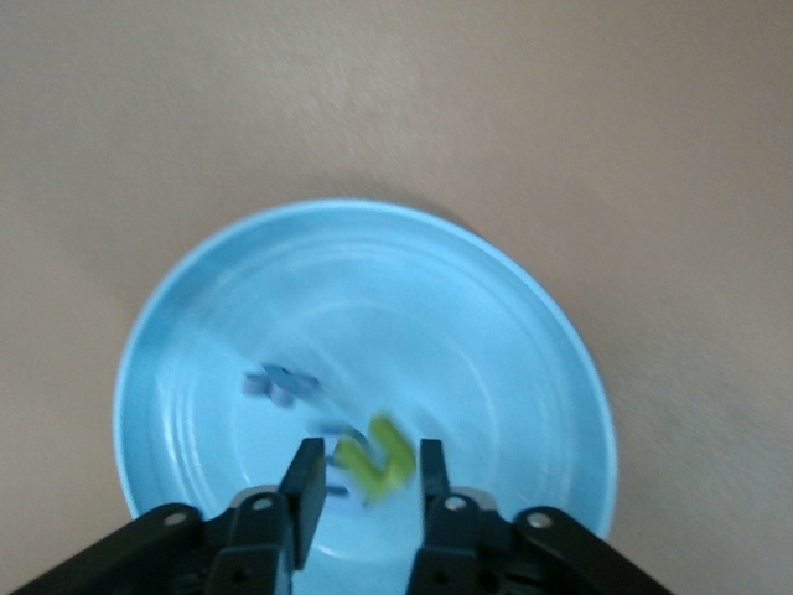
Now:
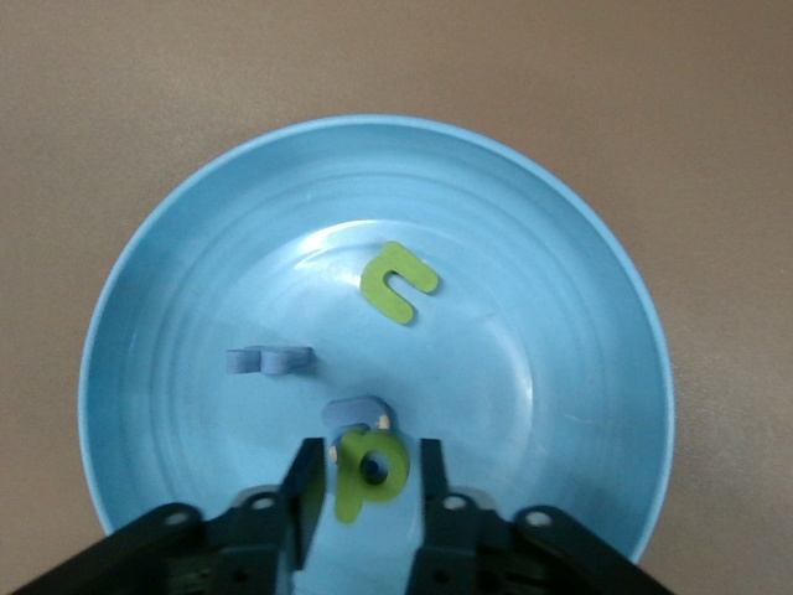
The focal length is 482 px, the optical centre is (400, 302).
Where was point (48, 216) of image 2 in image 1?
[120, 204]
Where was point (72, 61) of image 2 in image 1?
[159, 71]
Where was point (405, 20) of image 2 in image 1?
[462, 99]
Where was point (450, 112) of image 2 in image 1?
[482, 196]
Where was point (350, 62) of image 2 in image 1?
[402, 128]
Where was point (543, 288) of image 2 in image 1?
[521, 378]
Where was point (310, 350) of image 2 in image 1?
[314, 374]
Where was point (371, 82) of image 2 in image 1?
[417, 151]
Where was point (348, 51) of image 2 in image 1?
[403, 117]
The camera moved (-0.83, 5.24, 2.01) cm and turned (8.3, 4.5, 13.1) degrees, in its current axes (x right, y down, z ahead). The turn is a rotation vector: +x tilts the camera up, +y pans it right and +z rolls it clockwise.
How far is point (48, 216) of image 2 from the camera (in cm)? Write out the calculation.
Match in image 1: (120, 204)
Lens distortion: small
Corrected for the turn = (120, 204) rotated by (-8.3, -4.5, -13.1) degrees = (62, 344)
Disparity in y = 344 - 216 = 128 px
Pixels from centre = 344 - 302 = 42 px
Depth = (focal length × move down - pixels from centre × move ahead) / disparity = (482 × 5.24 - 42 × 2.01) / 128 = (2525.68 - 84.42) / 128 = 2441.26 / 128 = 19.1 cm
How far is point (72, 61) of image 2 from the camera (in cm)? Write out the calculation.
Match in image 1: (159, 71)
Lens distortion: small
Corrected for the turn = (159, 71) rotated by (-8.3, -4.5, -13.1) degrees = (84, 206)
Disparity in y = 206 - 61 = 145 px
Pixels from centre = 206 - 302 = -96 px
Depth = (focal length × move down - pixels from centre × move ahead) / disparity = (482 × 5.24 - (-96) × 2.01) / 145 = (2525.68 - (-192.96)) / 145 = 2718.64 / 145 = 18.7 cm
